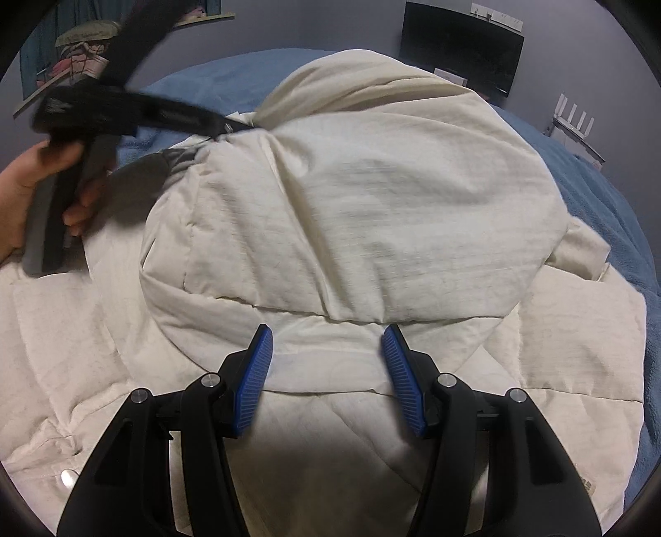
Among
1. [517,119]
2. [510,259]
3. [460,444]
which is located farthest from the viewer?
[517,119]

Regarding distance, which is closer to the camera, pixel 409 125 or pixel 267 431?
pixel 267 431

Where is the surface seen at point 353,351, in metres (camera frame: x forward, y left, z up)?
(0.110, -0.010, -0.036)

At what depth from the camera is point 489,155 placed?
0.11 metres

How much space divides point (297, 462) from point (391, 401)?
0.155ft

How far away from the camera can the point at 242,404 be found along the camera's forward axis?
0.07 meters

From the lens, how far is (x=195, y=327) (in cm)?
11.2

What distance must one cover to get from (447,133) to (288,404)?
0.517 ft

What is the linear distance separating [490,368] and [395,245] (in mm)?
86

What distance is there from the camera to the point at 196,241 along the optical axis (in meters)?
0.11

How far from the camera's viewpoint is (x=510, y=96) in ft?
3.13

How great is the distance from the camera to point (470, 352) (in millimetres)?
109

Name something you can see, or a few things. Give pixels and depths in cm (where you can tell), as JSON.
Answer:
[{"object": "blue blanket", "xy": [599, 198]}, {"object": "cream fabric", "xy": [351, 186], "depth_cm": 11.2}]

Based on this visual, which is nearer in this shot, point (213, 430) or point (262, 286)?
point (213, 430)

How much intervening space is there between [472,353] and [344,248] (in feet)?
0.27

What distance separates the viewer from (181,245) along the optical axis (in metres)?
0.11

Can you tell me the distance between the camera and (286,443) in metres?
0.09

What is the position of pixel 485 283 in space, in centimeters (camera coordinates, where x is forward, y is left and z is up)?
(11.0, -7.6, -0.6)
